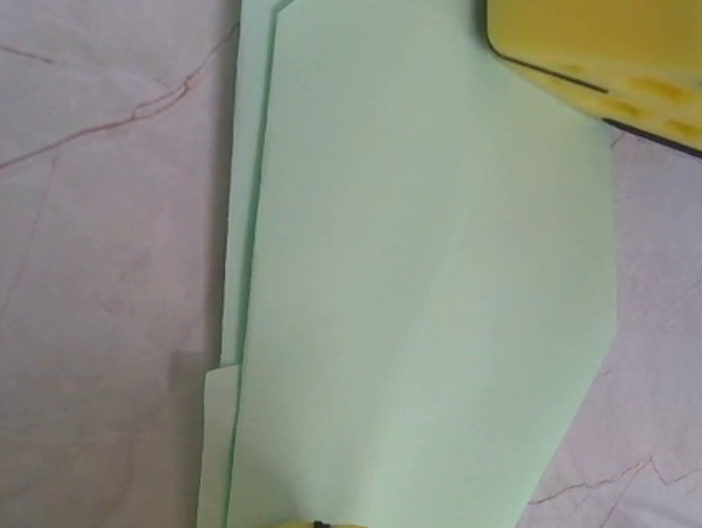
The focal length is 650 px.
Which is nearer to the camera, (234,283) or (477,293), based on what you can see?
(234,283)

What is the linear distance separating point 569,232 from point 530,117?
27mm

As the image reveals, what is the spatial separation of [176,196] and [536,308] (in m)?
0.081

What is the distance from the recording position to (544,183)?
0.131 m

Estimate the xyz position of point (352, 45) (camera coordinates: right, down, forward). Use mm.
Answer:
(0, -31, 96)

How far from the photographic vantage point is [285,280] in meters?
0.089

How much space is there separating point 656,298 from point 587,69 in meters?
0.088

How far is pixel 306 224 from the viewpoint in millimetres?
91

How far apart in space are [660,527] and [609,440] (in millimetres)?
47

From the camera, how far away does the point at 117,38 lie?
0.072m

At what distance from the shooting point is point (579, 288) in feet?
0.466

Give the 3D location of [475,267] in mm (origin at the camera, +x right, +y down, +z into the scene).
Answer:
(22, 1, 117)

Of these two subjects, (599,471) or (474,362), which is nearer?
(474,362)

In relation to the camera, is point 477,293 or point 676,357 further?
point 676,357

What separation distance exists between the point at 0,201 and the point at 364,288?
0.170ft

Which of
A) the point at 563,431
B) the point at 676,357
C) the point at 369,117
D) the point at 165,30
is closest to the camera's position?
the point at 165,30

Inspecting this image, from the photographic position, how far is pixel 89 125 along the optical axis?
7.0cm

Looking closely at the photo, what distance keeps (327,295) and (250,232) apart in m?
0.016

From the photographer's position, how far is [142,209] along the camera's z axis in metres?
0.074

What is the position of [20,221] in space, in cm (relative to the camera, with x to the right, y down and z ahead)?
(-3.4, -0.4, 6.5)

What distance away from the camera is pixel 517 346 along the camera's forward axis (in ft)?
0.417

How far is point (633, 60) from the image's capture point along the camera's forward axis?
93 millimetres

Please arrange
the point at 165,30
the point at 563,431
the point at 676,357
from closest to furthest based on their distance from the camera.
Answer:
1. the point at 165,30
2. the point at 563,431
3. the point at 676,357
